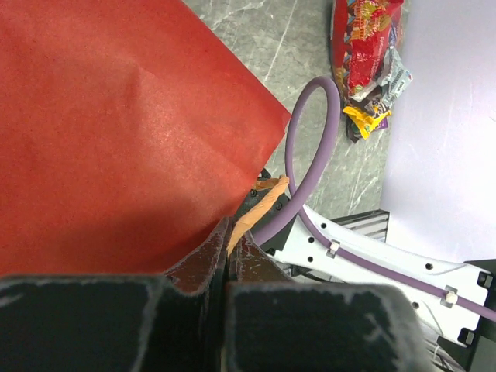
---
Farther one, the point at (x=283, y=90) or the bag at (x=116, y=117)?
point at (x=283, y=90)
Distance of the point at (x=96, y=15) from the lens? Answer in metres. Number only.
0.129
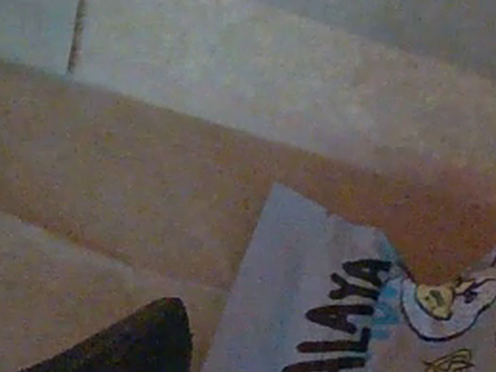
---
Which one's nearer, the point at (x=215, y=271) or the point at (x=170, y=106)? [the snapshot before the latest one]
point at (x=215, y=271)
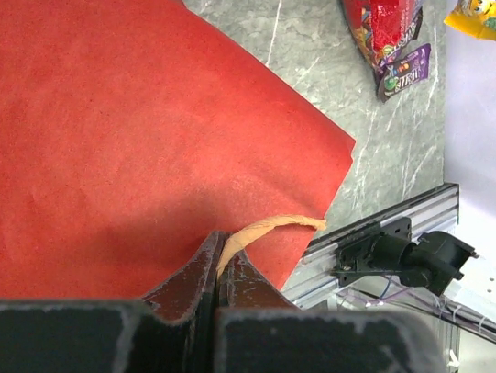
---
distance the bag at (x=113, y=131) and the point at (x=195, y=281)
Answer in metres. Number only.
0.093
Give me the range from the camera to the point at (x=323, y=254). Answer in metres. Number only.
0.571
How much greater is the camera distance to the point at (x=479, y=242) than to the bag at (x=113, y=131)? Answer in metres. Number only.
0.628
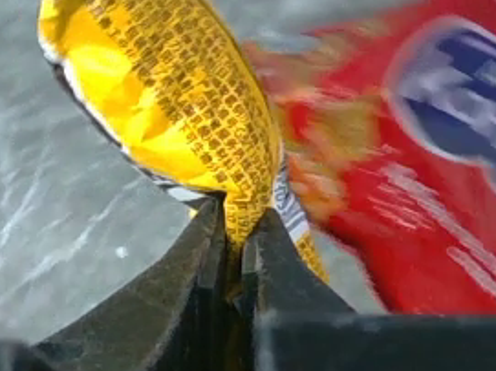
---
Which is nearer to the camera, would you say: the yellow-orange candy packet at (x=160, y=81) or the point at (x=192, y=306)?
point at (x=192, y=306)
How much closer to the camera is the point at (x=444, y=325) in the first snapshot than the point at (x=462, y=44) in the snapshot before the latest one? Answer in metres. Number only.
0.476
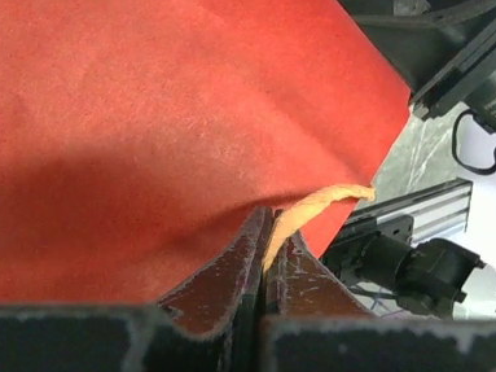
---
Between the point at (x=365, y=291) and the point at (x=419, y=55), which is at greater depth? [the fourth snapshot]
point at (x=365, y=291)
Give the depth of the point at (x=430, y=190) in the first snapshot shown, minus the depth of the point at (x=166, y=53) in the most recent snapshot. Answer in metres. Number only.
0.592
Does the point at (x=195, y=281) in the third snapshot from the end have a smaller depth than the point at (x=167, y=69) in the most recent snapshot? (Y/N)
Y.
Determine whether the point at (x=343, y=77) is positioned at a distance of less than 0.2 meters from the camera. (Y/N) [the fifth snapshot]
Y.
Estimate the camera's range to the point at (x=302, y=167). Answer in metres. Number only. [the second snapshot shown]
0.227
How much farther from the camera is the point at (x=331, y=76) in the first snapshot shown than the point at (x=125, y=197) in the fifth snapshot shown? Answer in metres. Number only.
0.410
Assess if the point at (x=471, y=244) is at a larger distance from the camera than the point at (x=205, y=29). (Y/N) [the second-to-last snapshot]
Y.
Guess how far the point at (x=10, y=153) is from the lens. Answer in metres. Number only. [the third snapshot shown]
0.147
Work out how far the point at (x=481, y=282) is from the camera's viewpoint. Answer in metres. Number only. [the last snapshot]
0.520
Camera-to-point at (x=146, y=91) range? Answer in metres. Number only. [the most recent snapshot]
0.154
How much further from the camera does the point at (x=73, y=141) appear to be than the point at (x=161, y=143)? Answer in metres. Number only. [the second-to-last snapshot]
0.289
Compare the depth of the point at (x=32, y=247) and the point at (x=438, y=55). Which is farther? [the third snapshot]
point at (x=438, y=55)
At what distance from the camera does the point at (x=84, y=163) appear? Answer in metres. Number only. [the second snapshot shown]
0.223
